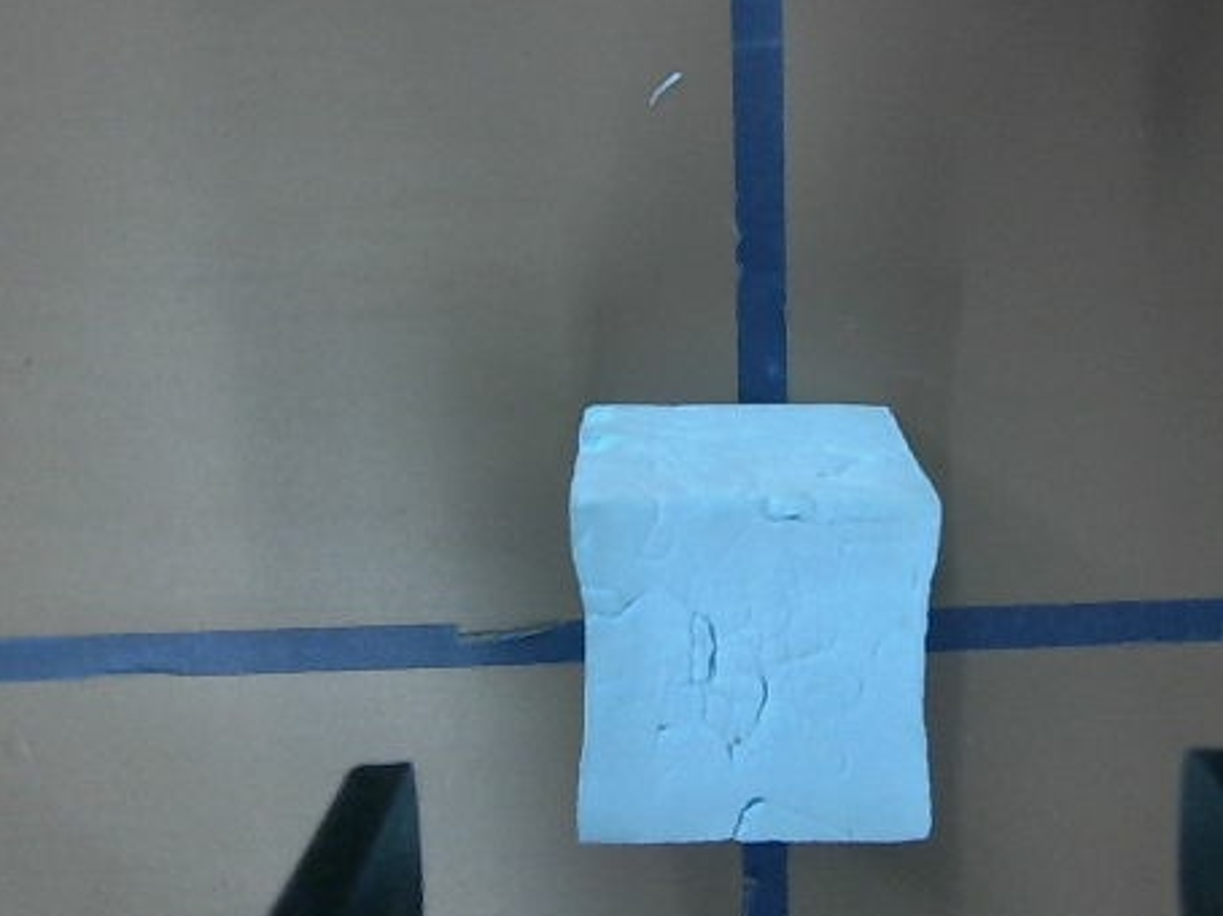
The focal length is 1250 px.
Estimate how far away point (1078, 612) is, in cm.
25.7
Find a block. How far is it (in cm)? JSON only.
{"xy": [755, 540], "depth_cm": 18.8}
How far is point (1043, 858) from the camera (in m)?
0.27
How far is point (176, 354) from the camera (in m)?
0.24
